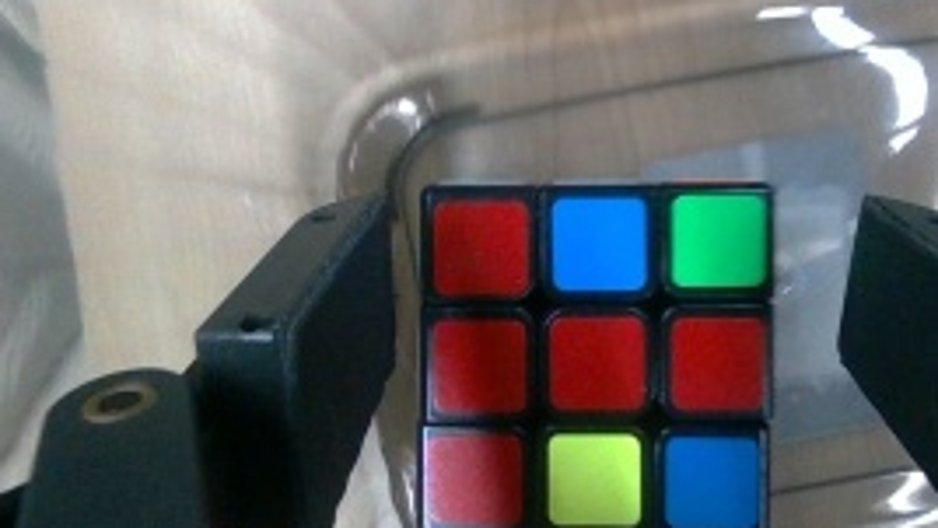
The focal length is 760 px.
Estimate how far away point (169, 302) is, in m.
0.18
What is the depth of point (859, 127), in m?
0.18
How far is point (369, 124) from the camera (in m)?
0.18
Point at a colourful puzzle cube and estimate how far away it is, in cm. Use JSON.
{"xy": [593, 284], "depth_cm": 10.8}
